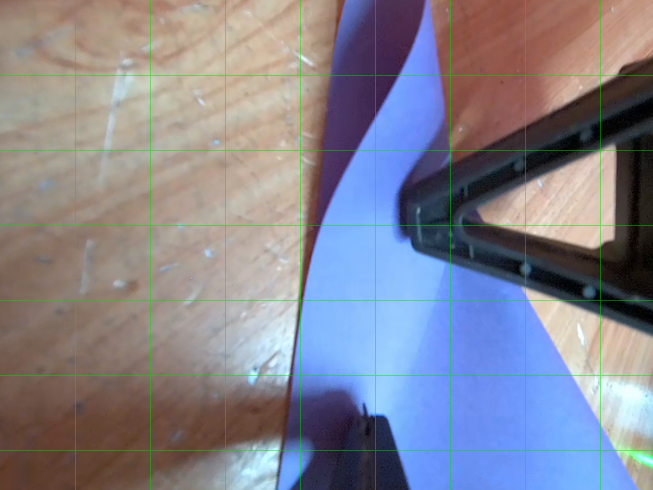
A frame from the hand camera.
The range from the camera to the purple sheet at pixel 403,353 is 10.6 centimetres.
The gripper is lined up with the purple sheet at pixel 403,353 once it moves 1.2 centimetres to the right and 1.0 centimetres up.
